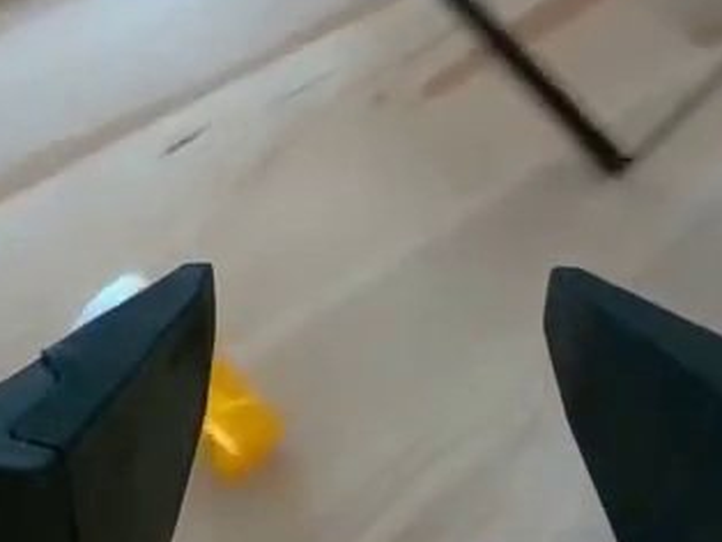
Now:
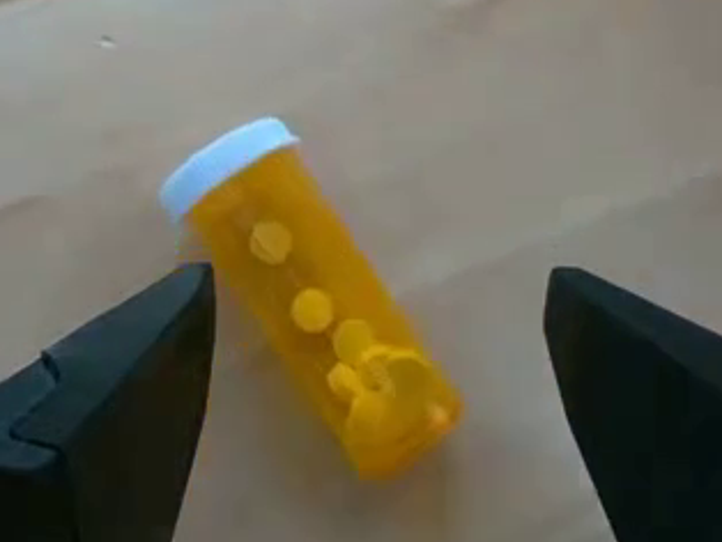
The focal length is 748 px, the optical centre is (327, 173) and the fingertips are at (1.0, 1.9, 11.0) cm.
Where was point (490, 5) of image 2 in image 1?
[266, 166]
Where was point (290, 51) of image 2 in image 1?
[139, 224]
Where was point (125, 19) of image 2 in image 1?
[26, 225]
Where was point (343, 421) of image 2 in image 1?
[213, 448]
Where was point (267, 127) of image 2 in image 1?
[129, 279]
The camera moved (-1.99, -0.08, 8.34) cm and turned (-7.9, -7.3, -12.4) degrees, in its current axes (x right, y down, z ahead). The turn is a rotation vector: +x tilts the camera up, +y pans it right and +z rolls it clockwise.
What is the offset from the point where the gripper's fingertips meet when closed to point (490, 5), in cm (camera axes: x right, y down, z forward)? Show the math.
Match in image 1: (266, 166)
Lens distortion: small
Without the rotation = (266, 166) rotated by (7.9, 7.3, 12.4) degrees = (375, 60)
Parallax in x = 375 - 490 = -115 px
Pixels from centre = 375 - 327 = 48 px
Depth = (focal length * move right - pixels from centre * move ahead) / parallax = (748 * (-1.99) - 48 * 8.34) / (-115) = (-1488.52 - 400.32) / (-115) = -1888.84 / (-115) = 16.4 cm
Right of the camera = (x - centre x) * depth / focal length = (490 - 327) * 16.4 / 748 = 3.6 cm
Down from the camera = (y - centre y) * depth / focal length = (5 - 173) * 16.4 / 748 = -3.7 cm
From the fingertips = (right, down, depth) - fingertips = (3.6, -3.7, 16.4) - (1.0, 1.9, 11.0) = (2.6, -5.6, 5.4) cm
Is that point where the fingertips would close? no
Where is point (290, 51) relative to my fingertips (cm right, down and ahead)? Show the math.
Match in image 1: (139, 224)
Lens distortion: small
Without the rotation = (139, 224) rotated by (7.9, 7.3, 12.4) degrees = (241, 91)
Parallax in x = 241 - 290 = -49 px
Pixels from centre = 241 - 327 = -86 px
Depth = (focal length * move right - pixels from centre * move ahead) / parallax = (748 * (-1.99) - (-86) * 8.34) / (-49) = (-1488.52 - (-717.24)) / (-49) = -771.28 / (-49) = 15.7 cm
Right of the camera = (x - centre x) * depth / focal length = (290 - 327) * 15.7 / 748 = -0.8 cm
Down from the camera = (y - centre y) * depth / focal length = (51 - 173) * 15.7 / 748 = -2.6 cm
From the fingertips = (right, down, depth) - fingertips = (-0.8, -2.6, 15.7) - (1.0, 1.9, 11.0) = (-1.8, -4.5, 4.7) cm
Is that point where the fingertips would close? no
